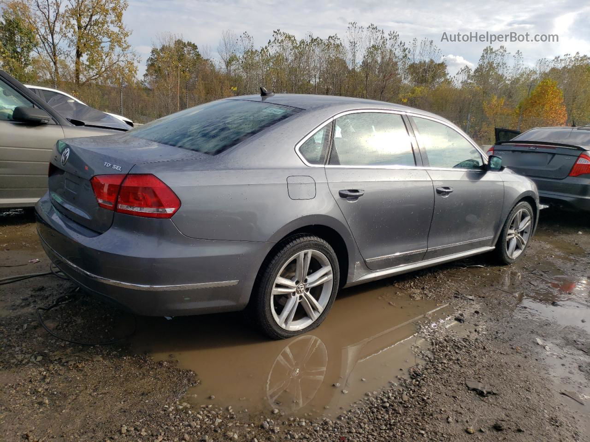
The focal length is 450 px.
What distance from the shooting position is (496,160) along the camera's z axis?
441cm

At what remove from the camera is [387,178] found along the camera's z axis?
11.1 ft

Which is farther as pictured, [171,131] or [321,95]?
[321,95]

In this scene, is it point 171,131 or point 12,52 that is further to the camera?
point 12,52

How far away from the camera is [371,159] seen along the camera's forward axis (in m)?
3.37

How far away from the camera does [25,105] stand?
4.98 meters

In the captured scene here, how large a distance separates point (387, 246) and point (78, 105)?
536 centimetres

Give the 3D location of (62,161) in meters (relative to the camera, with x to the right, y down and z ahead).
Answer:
(-1.48, -0.38, 2.88)

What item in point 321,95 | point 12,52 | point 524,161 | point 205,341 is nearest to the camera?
point 205,341

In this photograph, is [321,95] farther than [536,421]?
Yes

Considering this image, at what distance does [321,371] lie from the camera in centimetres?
271

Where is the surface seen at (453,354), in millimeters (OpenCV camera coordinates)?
(1065, 895, 3023)

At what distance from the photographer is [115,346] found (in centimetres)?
277

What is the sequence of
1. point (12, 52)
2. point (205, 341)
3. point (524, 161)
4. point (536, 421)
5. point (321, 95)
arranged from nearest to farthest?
point (536, 421) < point (205, 341) < point (321, 95) < point (524, 161) < point (12, 52)

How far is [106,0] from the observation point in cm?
1789

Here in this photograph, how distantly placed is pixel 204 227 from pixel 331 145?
1.16 m

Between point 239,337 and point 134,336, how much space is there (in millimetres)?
670

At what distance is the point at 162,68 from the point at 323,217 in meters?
20.7

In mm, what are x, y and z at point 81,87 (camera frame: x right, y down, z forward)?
(-8731, -5453, 18422)

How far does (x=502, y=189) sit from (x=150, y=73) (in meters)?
22.3

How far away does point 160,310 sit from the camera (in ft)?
8.05

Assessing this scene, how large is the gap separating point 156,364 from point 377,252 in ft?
5.65

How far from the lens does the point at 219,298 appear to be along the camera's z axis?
8.47 ft
